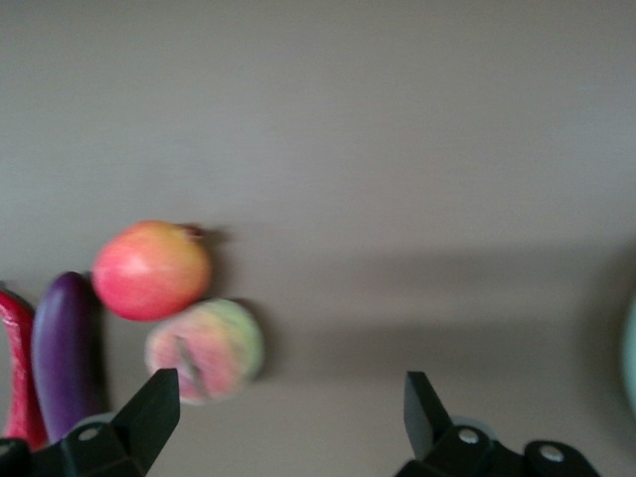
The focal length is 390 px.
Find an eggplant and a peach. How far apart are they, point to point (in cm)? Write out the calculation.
Eggplant: pixel (65, 342), depth ≈ 31.3 cm
Peach: pixel (204, 351), depth ≈ 27.8 cm
Offset in the image plane ≈ 12.6 cm
Depth offset = 31.3 - 27.8 = 3.5 cm
Distance = √(offset in the image plane² + depth offset²) = √(12.6² + 3.5²) = 13.1 cm
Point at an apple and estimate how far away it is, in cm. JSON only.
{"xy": [151, 269], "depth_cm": 26.3}
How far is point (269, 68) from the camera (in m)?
0.31
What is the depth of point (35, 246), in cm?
34.6
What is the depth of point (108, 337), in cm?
34.5
